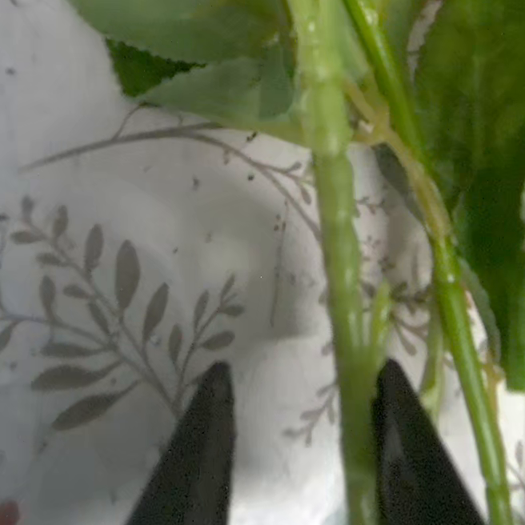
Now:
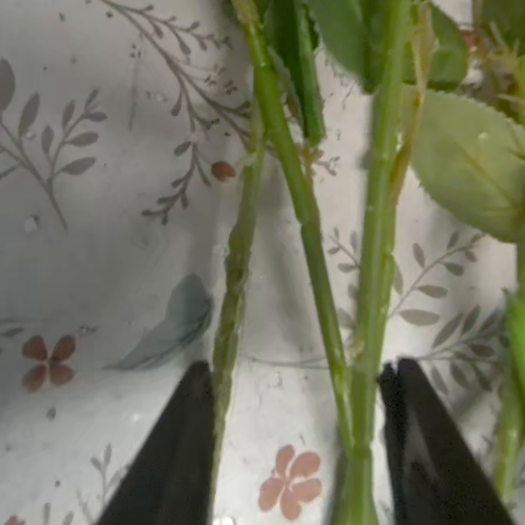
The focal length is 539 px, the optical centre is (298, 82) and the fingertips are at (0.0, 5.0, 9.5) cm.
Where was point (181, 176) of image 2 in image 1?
[328, 382]
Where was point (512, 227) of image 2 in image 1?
out of view
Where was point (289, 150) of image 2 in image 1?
[470, 362]
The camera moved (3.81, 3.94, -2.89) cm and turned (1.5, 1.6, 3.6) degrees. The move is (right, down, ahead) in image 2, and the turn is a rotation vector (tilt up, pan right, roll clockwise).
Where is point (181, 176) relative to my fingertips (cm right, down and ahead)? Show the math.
Match in image 1: (328, 382)
Lens distortion: small
Corrected for the turn = (328, 382) rotated by (-1.5, -1.6, -3.6) degrees = (333, 398)
Disparity in y = 398 - 176 = 222 px
Pixels from centre = 398 - 82 = 316 px
Depth = (focal length * move down - pixels from centre * move ahead) / disparity = (539 * 3.94 - 316 * (-2.89)) / 222 = (2123.66 - (-913.24)) / 222 = 3036.9 / 222 = 13.7 cm
Right of the camera: about -3.0 cm
Down from the camera: about 2.2 cm
Offset = (right, down, depth) - fingertips = (-3.0, 2.2, 13.7) - (0.0, 5.0, 9.5) = (-3.0, -2.8, 4.2) cm
Is that point where the fingertips would close? no
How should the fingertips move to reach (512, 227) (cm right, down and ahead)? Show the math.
Match in image 1: out of view, so can't triangulate
Estimated depth: about 15.3 cm
Right of the camera: about 6.1 cm
Down from the camera: about 3.9 cm
Offset = (right, down, depth) - fingertips = (6.1, 3.9, 15.3) - (0.0, 5.0, 9.5) = (6.1, -1.1, 5.8) cm
Is that point where the fingertips would close? no
